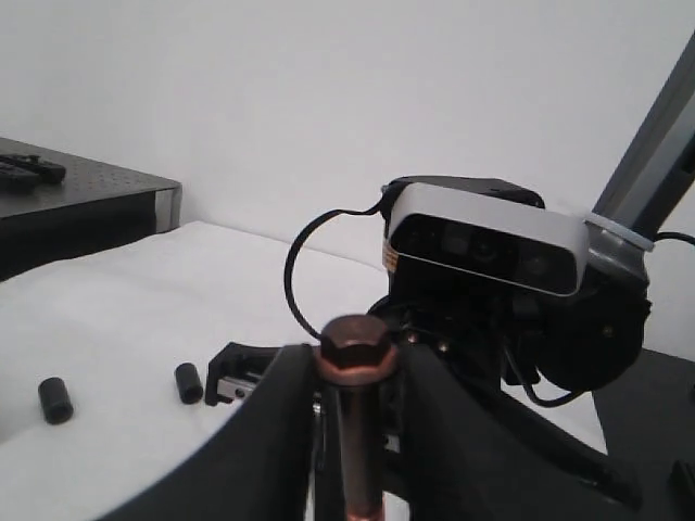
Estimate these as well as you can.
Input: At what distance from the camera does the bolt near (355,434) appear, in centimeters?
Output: approximately 11.7 centimeters
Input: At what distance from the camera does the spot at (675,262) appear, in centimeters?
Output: approximately 69.1 centimeters
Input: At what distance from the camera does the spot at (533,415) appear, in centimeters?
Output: approximately 19.7 centimeters
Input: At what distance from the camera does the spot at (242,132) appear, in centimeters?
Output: approximately 85.0 centimeters
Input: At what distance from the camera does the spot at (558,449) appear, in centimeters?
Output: approximately 18.9 centimeters
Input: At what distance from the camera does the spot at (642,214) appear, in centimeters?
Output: approximately 31.3 centimeters
